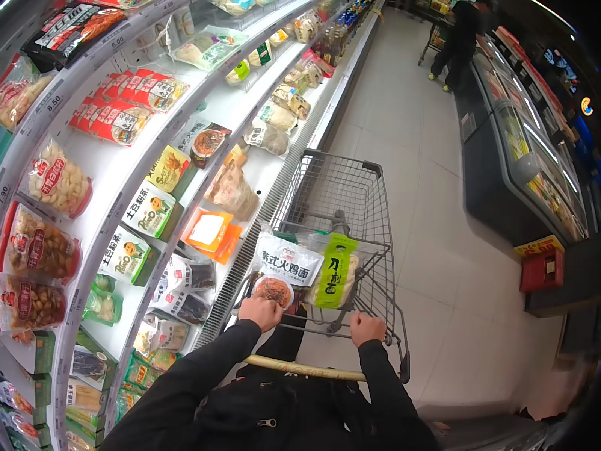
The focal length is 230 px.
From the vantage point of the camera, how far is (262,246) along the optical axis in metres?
0.667

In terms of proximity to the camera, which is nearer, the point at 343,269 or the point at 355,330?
the point at 355,330

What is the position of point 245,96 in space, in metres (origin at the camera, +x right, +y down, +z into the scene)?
(-0.230, -0.569, 0.882)

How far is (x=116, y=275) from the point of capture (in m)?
0.520

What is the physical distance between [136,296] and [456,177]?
247.0 cm

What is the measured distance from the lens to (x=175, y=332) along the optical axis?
2.587ft

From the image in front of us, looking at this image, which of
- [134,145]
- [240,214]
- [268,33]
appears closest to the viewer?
[134,145]

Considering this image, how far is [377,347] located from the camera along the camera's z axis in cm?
51.9

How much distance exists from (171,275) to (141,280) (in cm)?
21.7

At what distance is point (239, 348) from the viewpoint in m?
0.435

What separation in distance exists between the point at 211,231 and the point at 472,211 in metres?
3.160

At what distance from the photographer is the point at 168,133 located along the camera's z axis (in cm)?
44.6

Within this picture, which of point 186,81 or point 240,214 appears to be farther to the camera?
point 240,214

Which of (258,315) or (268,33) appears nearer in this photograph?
(258,315)

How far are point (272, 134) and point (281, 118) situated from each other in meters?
0.133

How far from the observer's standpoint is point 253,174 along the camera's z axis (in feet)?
3.821

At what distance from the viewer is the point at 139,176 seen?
16.33 inches

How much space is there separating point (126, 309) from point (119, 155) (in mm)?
491

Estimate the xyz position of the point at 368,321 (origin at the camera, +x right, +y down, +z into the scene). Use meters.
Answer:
(0.178, 0.243, 0.538)

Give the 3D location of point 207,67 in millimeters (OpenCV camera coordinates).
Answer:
(-247, -444, 494)

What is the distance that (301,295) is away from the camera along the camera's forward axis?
0.659 meters

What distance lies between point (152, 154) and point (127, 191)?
0.105 meters

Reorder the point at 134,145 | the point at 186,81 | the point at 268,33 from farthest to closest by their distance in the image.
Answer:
1. the point at 268,33
2. the point at 186,81
3. the point at 134,145
